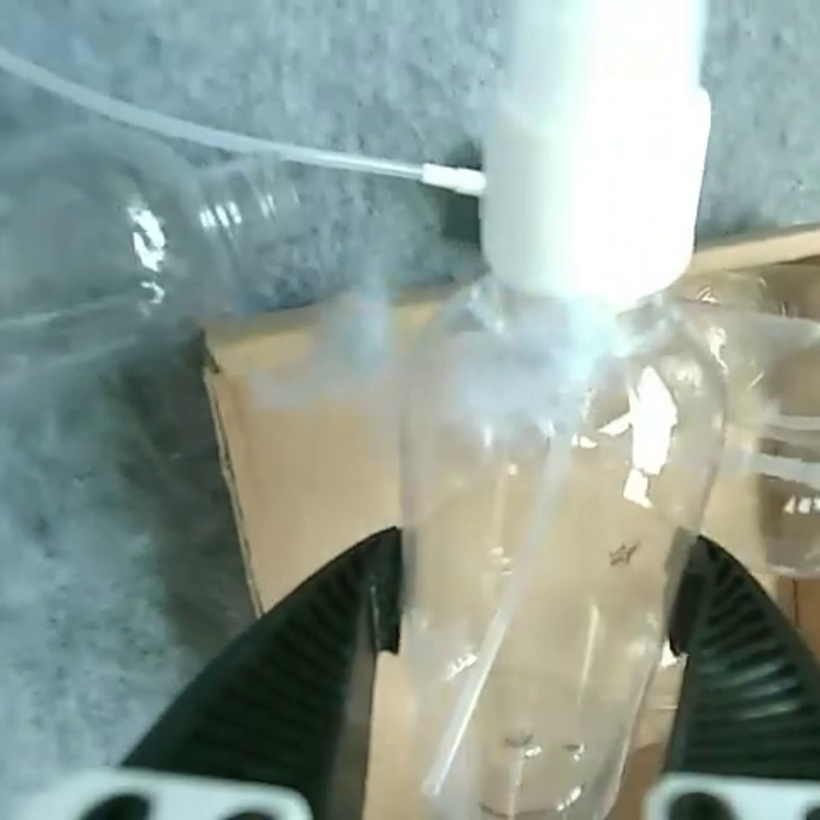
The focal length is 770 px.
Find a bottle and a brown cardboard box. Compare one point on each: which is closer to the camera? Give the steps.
Bottle: pixel (91, 240), depth ≈ 15.3 cm
Brown cardboard box: pixel (311, 474), depth ≈ 17.8 cm
Compare the depths: 15.3 < 17.8
Answer: bottle
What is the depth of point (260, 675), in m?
0.09
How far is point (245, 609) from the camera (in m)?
0.18
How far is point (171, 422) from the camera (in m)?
0.17
